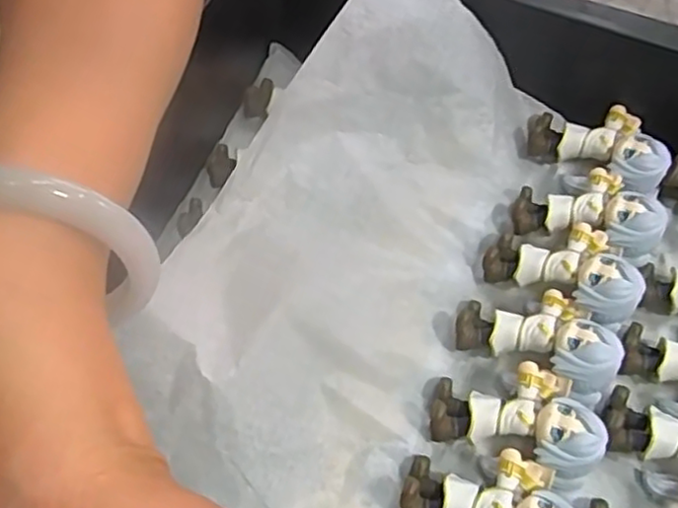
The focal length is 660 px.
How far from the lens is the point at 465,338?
27.7 cm

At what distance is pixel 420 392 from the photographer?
275 mm

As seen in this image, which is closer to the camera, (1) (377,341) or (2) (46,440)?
(2) (46,440)

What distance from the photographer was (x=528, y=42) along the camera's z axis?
31.4 cm

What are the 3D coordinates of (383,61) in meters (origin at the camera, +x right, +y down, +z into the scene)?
(0.020, -0.087, 0.300)

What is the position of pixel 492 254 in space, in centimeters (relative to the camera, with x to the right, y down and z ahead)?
(6.7, 0.0, 29.1)

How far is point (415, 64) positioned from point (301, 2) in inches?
3.46

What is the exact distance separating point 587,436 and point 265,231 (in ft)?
0.483

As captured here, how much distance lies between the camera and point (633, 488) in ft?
0.828

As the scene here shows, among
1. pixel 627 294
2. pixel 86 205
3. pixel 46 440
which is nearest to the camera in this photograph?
pixel 46 440

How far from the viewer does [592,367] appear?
0.255 m

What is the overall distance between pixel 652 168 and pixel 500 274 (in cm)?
8.6

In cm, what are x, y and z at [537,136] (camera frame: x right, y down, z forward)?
(9.6, -5.7, 32.4)

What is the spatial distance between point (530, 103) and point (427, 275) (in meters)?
0.120

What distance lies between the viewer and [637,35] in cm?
29.3

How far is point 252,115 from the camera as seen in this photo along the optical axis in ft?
1.175

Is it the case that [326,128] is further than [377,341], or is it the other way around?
[326,128]

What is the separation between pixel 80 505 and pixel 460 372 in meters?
0.201

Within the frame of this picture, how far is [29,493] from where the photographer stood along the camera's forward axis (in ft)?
0.344

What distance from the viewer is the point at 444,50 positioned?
303 millimetres

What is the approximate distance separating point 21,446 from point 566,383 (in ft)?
0.692

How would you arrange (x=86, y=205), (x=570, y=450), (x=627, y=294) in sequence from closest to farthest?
1. (x=86, y=205)
2. (x=570, y=450)
3. (x=627, y=294)

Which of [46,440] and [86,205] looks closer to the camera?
[46,440]
